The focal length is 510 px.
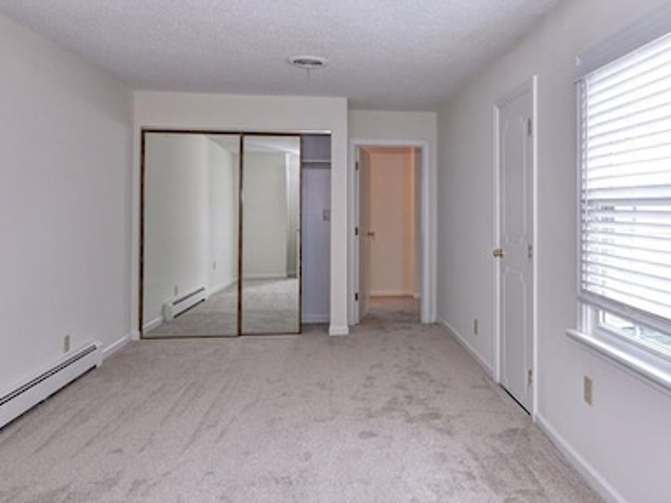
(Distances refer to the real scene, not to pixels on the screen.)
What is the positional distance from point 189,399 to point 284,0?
8.35 ft

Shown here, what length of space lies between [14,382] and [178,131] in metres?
2.64

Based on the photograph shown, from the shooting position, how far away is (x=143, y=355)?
4.70 metres

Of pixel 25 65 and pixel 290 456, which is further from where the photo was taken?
pixel 25 65

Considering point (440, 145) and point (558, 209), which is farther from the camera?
point (440, 145)

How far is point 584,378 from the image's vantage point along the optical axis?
91.9 inches

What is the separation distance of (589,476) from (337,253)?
3.33 m

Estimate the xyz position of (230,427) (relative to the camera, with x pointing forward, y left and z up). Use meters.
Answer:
(3.08, 0.58, -1.00)

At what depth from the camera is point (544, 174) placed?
2.76 metres

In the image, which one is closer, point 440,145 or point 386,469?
point 386,469

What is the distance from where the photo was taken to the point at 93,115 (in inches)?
168

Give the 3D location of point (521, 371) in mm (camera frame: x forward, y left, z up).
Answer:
(3197, -1208, -770)

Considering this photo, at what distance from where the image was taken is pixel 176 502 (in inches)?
91.4

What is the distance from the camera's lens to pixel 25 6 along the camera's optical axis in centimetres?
302

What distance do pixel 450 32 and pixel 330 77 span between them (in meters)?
1.38

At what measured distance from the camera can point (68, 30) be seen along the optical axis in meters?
3.39

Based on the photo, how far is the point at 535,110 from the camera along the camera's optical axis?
9.32 ft

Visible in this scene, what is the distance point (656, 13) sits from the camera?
66.0 inches

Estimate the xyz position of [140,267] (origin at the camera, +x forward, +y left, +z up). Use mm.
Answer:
(5232, 1839, -138)

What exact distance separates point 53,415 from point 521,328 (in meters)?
2.95

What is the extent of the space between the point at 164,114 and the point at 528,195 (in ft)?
11.9

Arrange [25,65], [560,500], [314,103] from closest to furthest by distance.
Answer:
[560,500] → [25,65] → [314,103]

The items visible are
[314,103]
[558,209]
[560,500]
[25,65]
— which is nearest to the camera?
[560,500]
